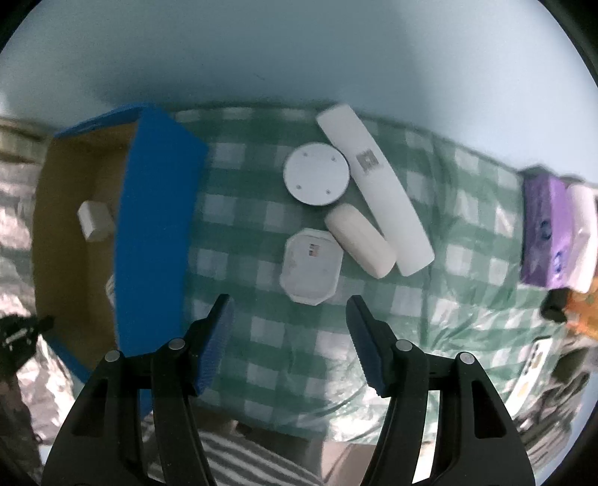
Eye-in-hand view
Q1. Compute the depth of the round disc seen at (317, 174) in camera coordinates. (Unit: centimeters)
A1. 19.3

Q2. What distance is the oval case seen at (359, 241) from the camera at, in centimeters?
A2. 18.7

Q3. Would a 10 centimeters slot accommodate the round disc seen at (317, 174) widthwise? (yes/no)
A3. Yes

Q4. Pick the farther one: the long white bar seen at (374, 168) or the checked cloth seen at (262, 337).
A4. checked cloth

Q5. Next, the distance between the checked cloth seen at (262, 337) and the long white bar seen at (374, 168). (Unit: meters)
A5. 0.205

